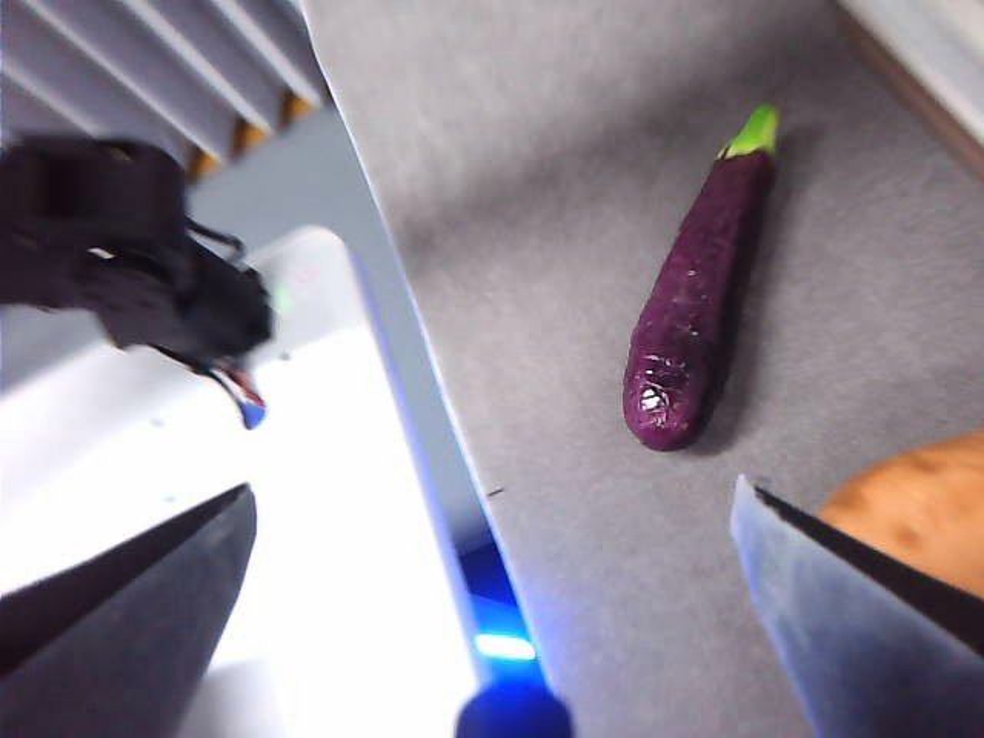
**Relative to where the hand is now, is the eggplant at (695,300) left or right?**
It's right for the eggplant at (695,300).

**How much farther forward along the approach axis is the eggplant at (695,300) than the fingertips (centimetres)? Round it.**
Close to 18 centimetres.

